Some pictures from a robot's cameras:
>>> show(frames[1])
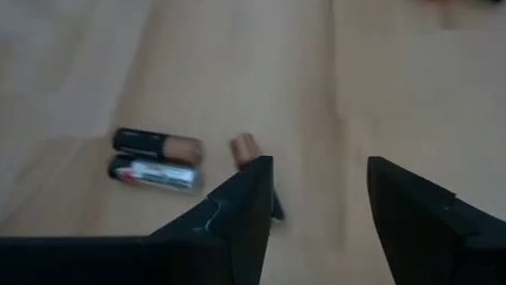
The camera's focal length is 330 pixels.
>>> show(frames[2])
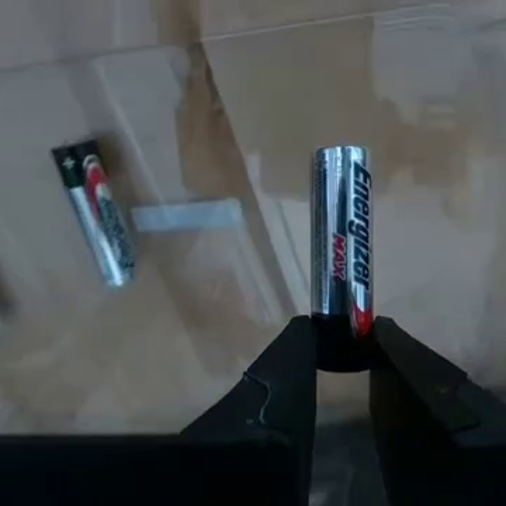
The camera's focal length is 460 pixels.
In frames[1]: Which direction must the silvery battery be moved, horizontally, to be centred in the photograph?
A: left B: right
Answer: B
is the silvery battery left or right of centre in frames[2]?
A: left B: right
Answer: B
